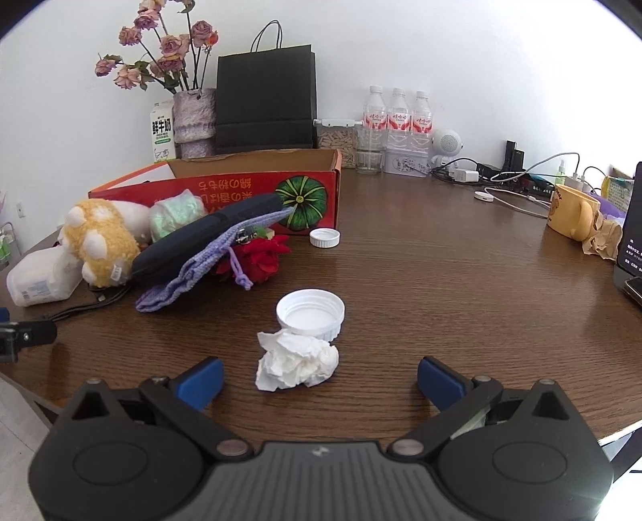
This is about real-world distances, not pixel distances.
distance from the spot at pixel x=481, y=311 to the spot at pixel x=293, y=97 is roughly 0.649 meters
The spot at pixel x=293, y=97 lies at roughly 0.604 meters from the camera.
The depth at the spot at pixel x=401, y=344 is 0.178 meters.
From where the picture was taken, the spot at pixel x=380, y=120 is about 0.664 meters away.
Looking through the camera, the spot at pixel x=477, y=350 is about 0.170 meters away.
